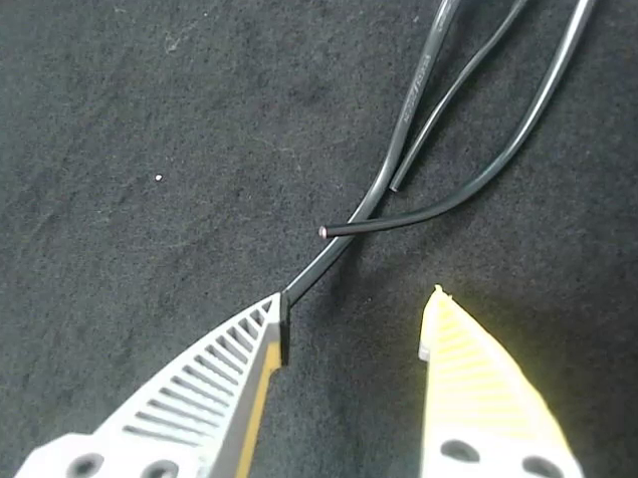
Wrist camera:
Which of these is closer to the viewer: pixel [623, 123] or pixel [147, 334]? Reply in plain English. Pixel [623, 123] is in front.
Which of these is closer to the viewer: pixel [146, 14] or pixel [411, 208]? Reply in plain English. Pixel [411, 208] is in front.
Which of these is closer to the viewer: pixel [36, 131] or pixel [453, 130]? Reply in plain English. Pixel [453, 130] is in front.
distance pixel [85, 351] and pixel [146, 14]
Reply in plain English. It comes to 128 millimetres.
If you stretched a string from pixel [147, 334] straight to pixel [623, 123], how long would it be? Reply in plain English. Somewhere around 161 millimetres.
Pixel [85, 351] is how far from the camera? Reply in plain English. I'd say 162 millimetres.
